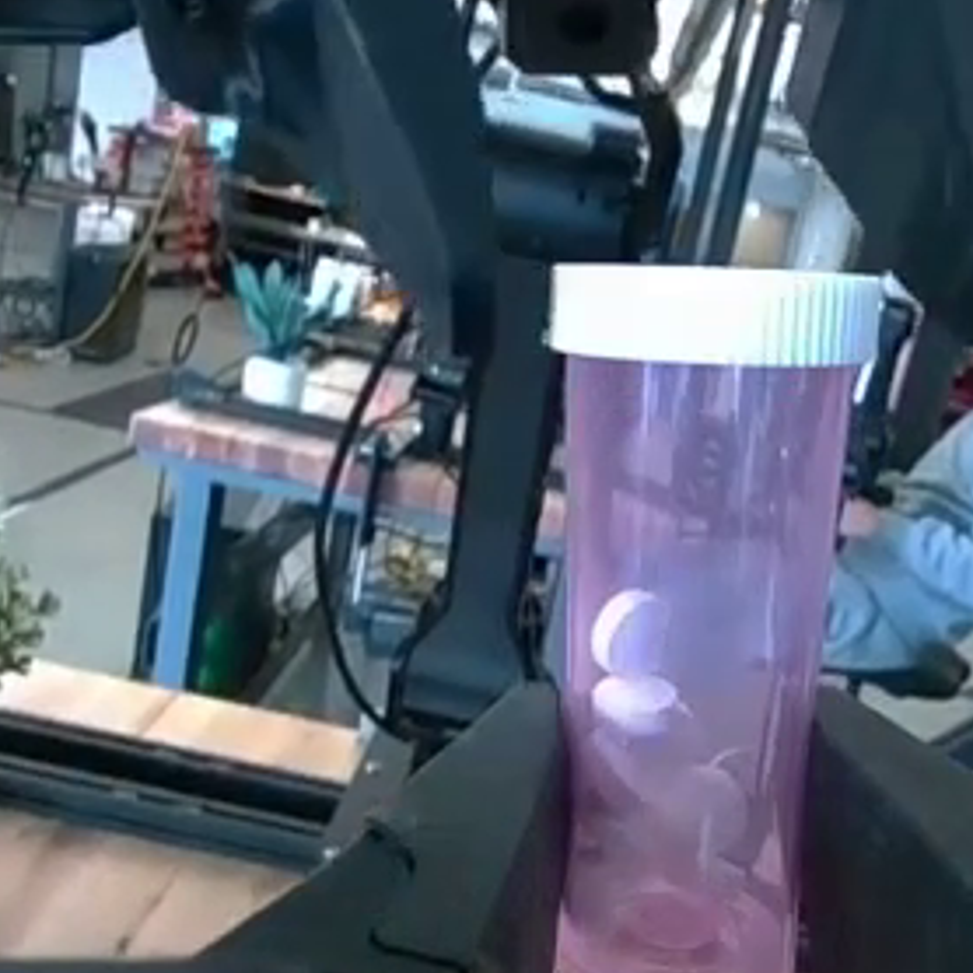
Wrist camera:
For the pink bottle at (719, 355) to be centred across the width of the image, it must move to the left.
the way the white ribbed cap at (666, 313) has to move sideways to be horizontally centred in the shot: left.
